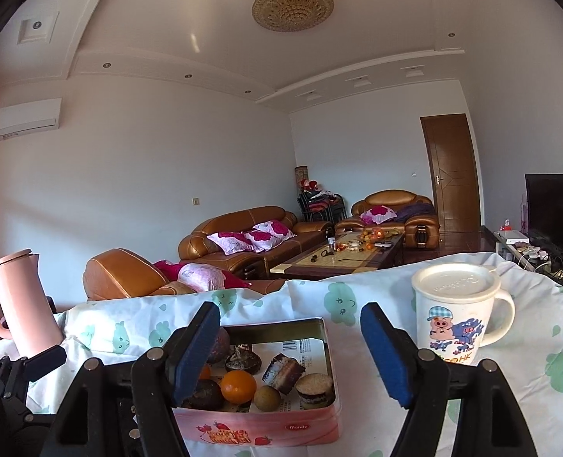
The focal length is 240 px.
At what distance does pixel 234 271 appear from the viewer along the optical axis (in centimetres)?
209.8

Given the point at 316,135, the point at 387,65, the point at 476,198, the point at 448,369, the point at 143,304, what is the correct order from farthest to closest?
the point at 316,135 > the point at 476,198 > the point at 387,65 > the point at 143,304 > the point at 448,369

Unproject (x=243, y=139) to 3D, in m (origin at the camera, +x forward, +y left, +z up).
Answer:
(3.735, 0.624, 1.480)

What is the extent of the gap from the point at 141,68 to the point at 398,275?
3.343 m

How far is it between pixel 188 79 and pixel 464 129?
177.67 inches

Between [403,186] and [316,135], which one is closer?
[403,186]

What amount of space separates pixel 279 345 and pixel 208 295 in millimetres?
140

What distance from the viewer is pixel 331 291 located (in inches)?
12.67

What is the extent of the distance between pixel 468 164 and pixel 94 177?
17.495 feet

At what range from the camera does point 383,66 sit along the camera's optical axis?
2844 mm

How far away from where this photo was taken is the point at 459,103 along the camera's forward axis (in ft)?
9.667

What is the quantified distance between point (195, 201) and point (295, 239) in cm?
141.1

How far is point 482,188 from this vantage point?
3.013m

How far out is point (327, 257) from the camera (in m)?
1.857

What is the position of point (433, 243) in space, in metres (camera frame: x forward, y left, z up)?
(2.759, -2.049, -0.171)

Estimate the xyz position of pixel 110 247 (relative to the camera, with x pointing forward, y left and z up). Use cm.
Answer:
(199.8, 175.8, -16.9)

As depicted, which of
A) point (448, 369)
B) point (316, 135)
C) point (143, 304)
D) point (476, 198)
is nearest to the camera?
point (448, 369)

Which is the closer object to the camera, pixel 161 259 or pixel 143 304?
pixel 143 304

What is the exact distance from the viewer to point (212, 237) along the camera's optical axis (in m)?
2.619

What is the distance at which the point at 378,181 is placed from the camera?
4.052 m

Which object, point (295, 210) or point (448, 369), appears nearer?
point (448, 369)

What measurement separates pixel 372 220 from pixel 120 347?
3487mm

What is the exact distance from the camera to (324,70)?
318.3 centimetres
